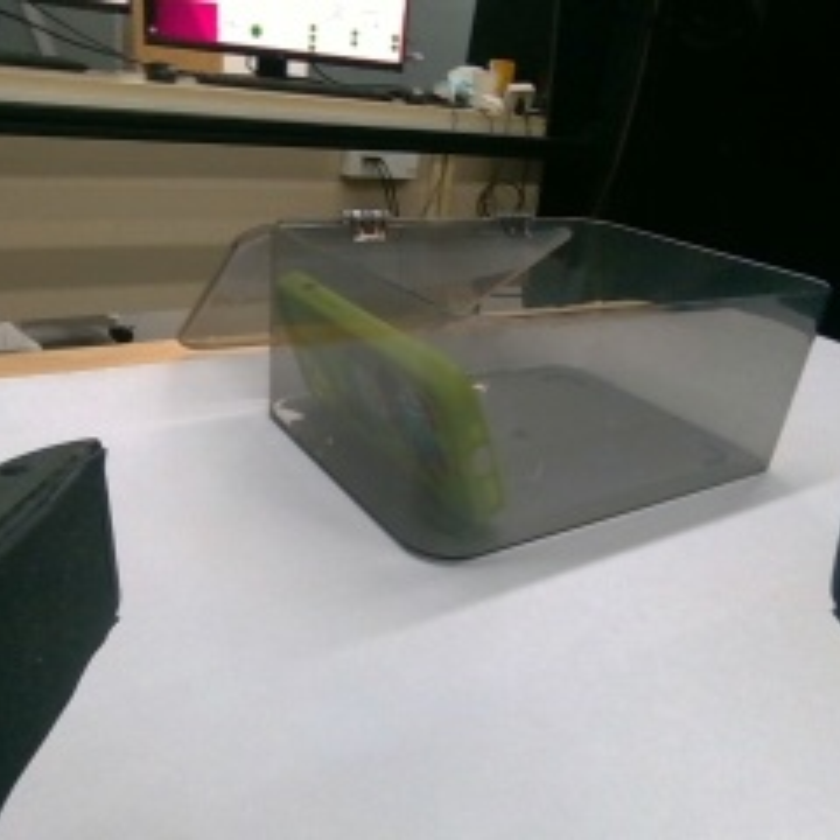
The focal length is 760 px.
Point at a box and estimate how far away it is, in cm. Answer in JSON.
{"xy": [533, 369], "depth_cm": 26.9}
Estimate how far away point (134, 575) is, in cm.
26.5
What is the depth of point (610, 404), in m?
0.30
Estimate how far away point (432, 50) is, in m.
2.74
